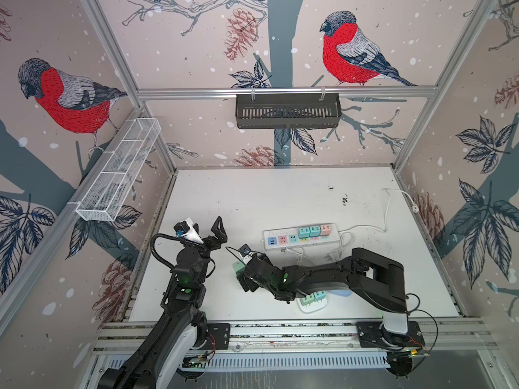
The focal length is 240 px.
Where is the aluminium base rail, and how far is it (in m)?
(266, 334), 0.765 m
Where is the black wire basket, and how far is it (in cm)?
(254, 111), 95.6 cm
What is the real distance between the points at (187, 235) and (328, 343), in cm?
55.0
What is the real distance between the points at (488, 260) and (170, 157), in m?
1.349
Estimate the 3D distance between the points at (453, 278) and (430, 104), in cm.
69.0
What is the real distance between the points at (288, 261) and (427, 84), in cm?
89.2
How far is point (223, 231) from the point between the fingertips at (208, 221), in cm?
8.1
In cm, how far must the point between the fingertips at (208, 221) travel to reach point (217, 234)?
10.0
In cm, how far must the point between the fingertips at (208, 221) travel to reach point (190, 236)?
10.8
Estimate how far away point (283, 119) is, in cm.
106.0
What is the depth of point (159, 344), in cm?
48.3
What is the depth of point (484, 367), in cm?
70.2
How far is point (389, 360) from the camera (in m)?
0.709
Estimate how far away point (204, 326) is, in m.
0.676
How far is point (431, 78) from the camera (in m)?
0.917
